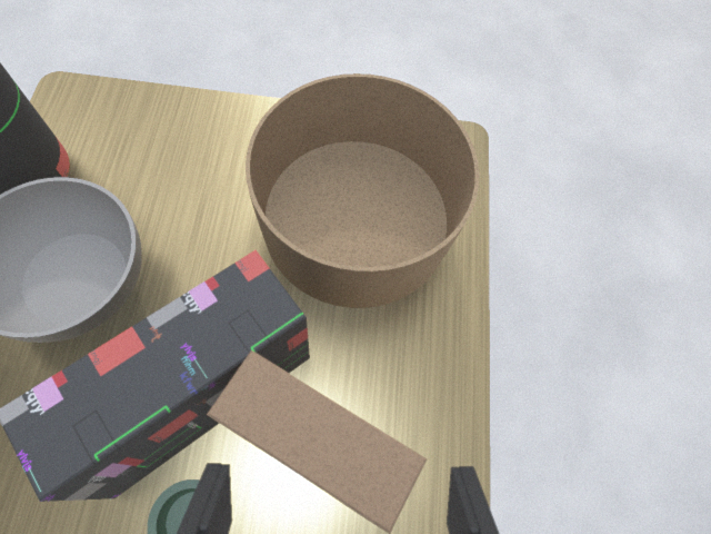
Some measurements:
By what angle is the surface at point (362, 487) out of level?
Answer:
about 0 deg
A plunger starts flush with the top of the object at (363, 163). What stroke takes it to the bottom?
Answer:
about 5.2 centimetres
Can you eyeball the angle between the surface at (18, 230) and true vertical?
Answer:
about 28 deg
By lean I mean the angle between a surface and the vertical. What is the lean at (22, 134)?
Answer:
about 0 deg
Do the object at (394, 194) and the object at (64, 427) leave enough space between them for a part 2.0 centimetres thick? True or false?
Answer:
false
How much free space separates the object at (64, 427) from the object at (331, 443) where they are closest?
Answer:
about 0.4 centimetres
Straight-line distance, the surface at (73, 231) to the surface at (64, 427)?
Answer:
about 13.1 centimetres
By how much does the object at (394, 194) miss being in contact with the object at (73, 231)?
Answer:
about 5.6 centimetres
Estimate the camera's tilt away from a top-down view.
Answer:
about 24 deg
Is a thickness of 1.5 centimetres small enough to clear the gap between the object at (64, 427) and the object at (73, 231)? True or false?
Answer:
true
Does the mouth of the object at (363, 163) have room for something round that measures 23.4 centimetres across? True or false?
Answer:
false
